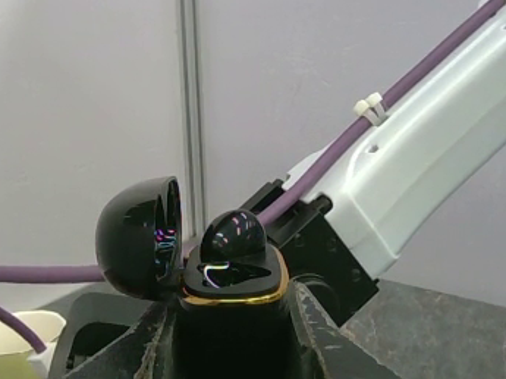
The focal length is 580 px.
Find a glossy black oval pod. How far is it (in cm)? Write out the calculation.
Pixel: (140, 224)
Edges: (96, 238), (179, 238)
Size in pixels = 179 - 96 = 83 px
True size: about 1.7 cm
Distance from the camera = focal length * true size / size in pixels = 580 * 1.7 / 83 = 11.9 cm
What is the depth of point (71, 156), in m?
0.871
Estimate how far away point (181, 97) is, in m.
1.049
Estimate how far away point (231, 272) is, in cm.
12.3
